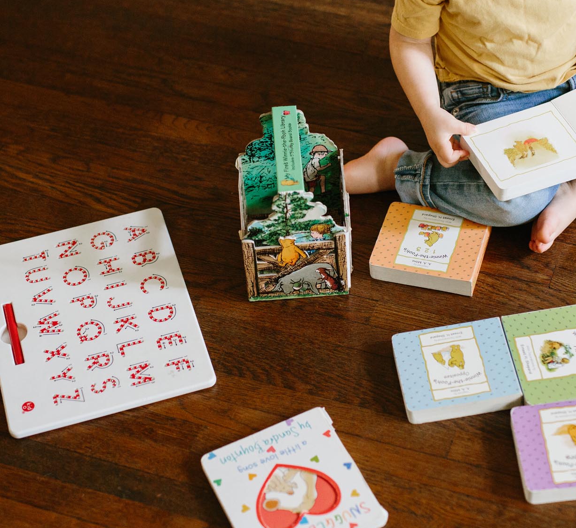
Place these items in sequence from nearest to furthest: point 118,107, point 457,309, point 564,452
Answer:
point 564,452
point 457,309
point 118,107

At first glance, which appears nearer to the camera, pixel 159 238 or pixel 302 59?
pixel 159 238

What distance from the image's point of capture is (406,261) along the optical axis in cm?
108

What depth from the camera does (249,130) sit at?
4.33 ft

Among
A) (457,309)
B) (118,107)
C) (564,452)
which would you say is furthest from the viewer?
(118,107)

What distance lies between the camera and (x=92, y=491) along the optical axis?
94 cm

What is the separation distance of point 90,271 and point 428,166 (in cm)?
49

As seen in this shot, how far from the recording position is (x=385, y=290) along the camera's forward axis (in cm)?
109

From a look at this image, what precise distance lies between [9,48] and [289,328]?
0.83 metres

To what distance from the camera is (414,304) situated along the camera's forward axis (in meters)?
1.07

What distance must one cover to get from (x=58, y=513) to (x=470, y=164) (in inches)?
27.1

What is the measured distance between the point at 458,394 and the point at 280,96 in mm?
660

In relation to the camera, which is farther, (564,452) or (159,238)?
(159,238)

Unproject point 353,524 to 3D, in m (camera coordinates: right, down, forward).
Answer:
(0.07, 0.28, 0.86)

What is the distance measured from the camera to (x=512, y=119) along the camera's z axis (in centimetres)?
106

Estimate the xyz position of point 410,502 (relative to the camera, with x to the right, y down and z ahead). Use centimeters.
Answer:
(14, 27, 89)

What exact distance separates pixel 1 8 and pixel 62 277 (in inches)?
28.9

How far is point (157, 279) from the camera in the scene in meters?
1.10

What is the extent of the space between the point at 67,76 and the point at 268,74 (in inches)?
14.0

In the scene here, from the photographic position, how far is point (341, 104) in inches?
53.0

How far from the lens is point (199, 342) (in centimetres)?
103

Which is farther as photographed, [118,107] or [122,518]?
[118,107]

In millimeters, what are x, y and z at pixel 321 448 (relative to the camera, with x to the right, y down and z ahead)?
(39, 213, 921)
